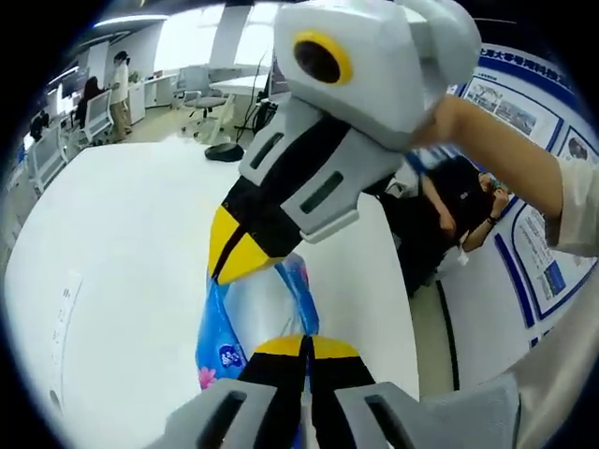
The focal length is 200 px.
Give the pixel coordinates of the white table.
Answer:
(112,243)

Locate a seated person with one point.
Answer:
[451, 200]

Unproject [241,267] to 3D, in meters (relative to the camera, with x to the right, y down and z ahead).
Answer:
(-0.037, 0.014, 0.104)

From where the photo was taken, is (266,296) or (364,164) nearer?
(364,164)

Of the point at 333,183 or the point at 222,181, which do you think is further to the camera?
the point at 222,181

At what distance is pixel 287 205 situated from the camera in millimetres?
95

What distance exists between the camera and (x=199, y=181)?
0.351 m

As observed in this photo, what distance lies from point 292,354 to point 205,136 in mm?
2534

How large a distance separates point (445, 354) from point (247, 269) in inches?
64.66

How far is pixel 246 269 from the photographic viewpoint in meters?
0.103

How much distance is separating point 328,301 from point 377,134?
240 mm

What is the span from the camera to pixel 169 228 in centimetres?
26.6

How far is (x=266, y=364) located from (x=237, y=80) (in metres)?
2.236

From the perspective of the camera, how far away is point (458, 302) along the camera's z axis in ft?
3.930

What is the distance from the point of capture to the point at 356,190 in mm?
87

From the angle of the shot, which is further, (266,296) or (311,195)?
(266,296)

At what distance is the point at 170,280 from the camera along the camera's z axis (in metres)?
0.220

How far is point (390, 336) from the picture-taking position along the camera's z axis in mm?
260

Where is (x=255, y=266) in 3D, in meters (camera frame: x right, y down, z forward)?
(-0.028, 0.012, 0.101)
